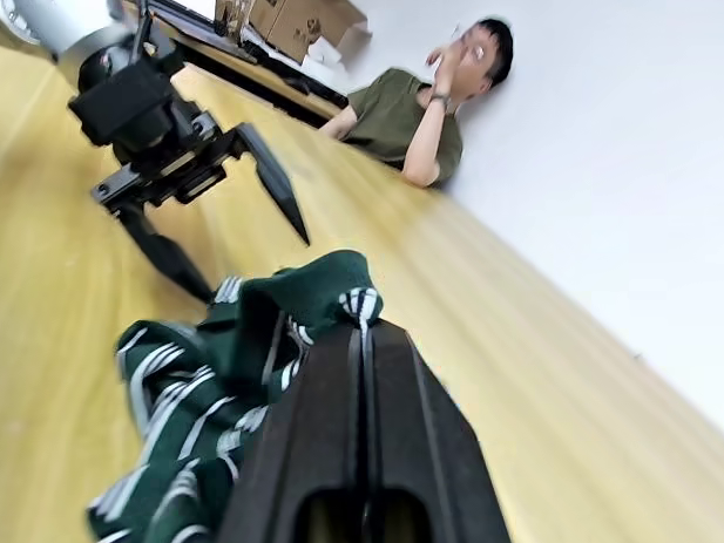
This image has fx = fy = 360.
[request] Depth reading at the surface at <147, 429> (centimeters)?
[reply] 15.5 centimetres.
[request] Depth reading at the surface at <671, 413> (centimeters)?
[reply] 48.4 centimetres.
[request] Depth reading at the surface at <442, 402> (centimeters)?
[reply] 6.4 centimetres.
[request] Depth reading at the surface at <188, 401> (centimeters)?
[reply] 15.1 centimetres.
[request] Depth reading at the surface at <252, 415> (centimeters)?
[reply] 15.2 centimetres.
[request] Depth reading at the surface at <163, 143> (centimeters)?
[reply] 20.4 centimetres.
[request] What's the range from the camera to the surface at <4, 199> (centimeters)?
[reply] 24.1 centimetres.
